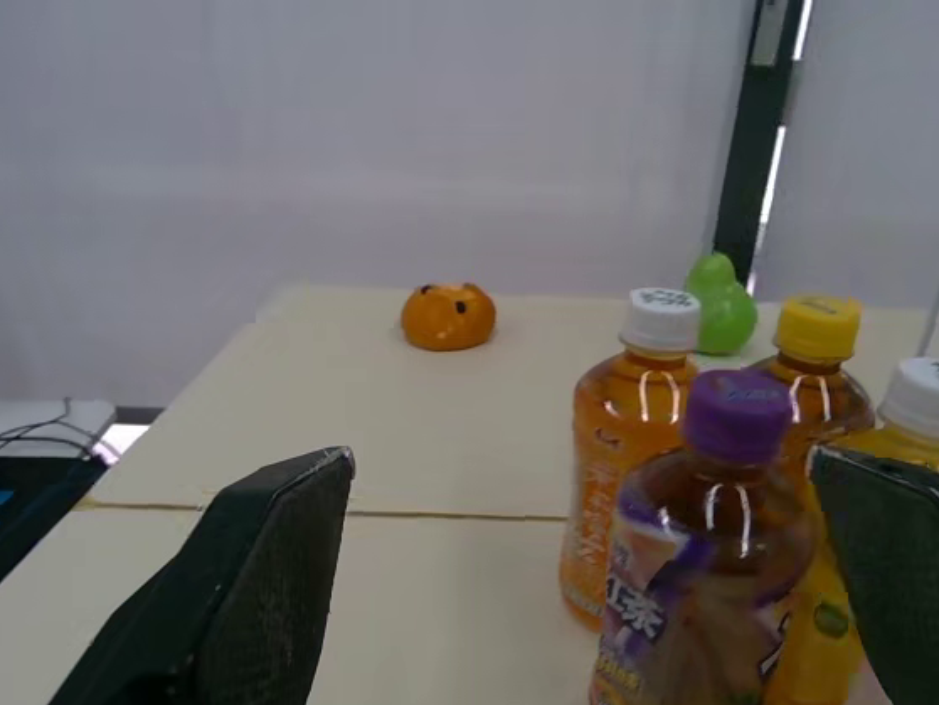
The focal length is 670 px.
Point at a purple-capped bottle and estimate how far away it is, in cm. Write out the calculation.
Location: (704, 589)
Endpoints: (611, 548), (788, 606)
Size in pixels = √((788 - 611)² + (606 - 548)²) = 186 px
Actual size ≈ 5.4 cm
Distance = focal length × actual size / size in pixels = 670 × 5.4 / 186 = 19.5 cm
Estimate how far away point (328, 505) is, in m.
0.09
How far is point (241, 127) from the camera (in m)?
0.75
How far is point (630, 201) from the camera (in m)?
0.82
